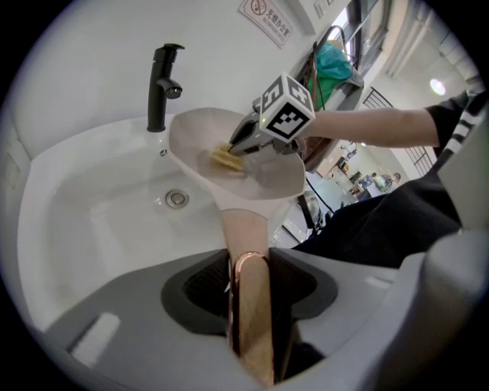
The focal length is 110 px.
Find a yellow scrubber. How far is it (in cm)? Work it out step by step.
Pixel: (221, 155)
Edge pixels: (213, 149), (242, 160)
Size in the image = sqrt((242 - 213)^2 + (160 - 149)^2) = 31 px
Physical size ≈ 7.5 cm
Distance from the camera = focal length * physical size / size in the image = 110 * 7.5 / 31 = 26.6 cm
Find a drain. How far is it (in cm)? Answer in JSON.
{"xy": [177, 198], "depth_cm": 29.0}
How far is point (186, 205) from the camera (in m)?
0.291
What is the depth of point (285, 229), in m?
0.907
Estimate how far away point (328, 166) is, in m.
2.352
